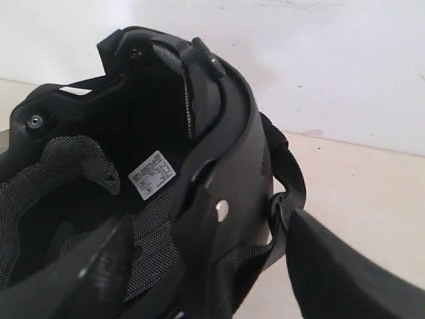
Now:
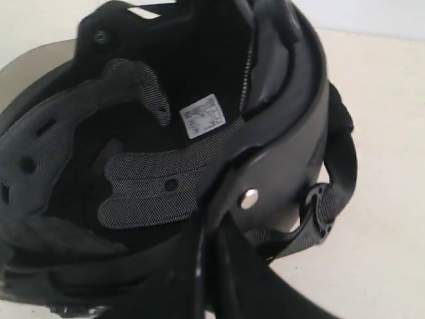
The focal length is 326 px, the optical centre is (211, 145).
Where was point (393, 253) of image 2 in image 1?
out of view
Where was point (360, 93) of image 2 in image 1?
out of view
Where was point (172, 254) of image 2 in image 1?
on the gripper
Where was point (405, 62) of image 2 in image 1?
out of view
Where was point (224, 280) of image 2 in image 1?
on the gripper
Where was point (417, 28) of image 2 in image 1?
out of view
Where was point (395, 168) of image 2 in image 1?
out of view
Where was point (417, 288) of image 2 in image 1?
out of view
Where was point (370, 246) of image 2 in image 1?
out of view
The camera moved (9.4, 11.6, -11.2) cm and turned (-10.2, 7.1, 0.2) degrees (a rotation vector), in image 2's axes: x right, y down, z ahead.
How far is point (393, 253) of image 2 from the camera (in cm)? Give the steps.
In image 1: out of view, so can't triangulate
Depth: about 26.1 cm
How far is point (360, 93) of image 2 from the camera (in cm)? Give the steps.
In image 1: out of view, so can't triangulate
Depth: about 35.6 cm
